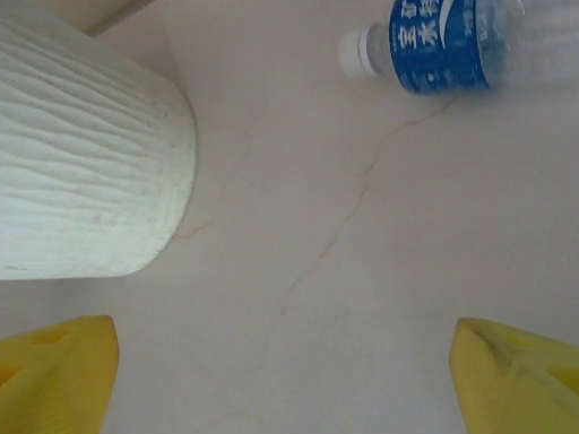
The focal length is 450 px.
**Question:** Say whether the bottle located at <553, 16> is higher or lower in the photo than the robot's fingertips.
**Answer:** Higher

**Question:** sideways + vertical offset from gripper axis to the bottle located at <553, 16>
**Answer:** Right: 15.4 centimeters; up: 4.3 centimeters

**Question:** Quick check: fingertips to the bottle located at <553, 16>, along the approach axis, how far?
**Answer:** Around 19.9 centimeters

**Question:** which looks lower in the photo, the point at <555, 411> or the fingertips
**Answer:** The point at <555, 411>

